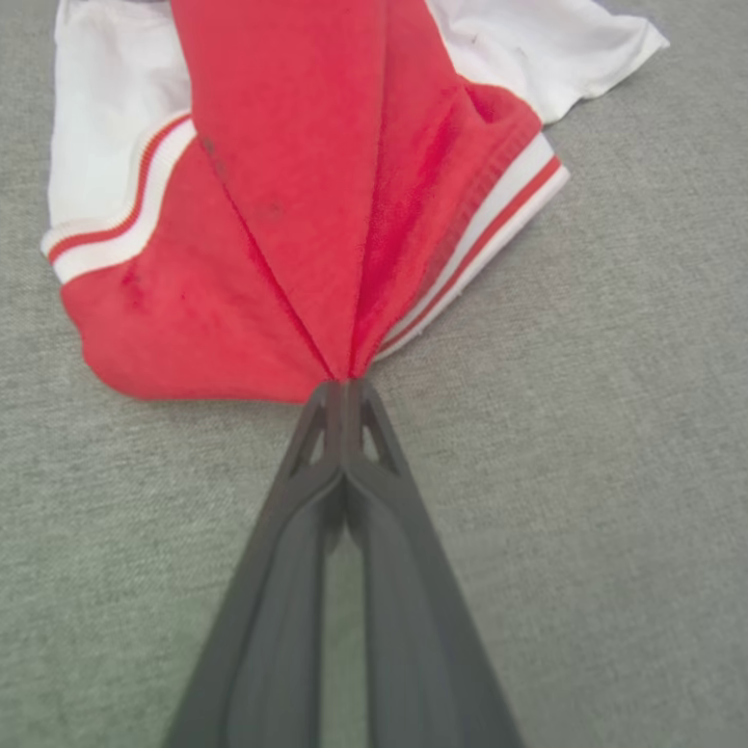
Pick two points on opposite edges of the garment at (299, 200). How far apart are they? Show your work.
Actual size: about 14.1 cm
Endpoints: (49, 200), (549, 200)
Size in the image = 549 - 49 = 500 px
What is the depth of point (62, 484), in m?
0.113
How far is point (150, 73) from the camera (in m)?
0.172
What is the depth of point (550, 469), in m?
0.130
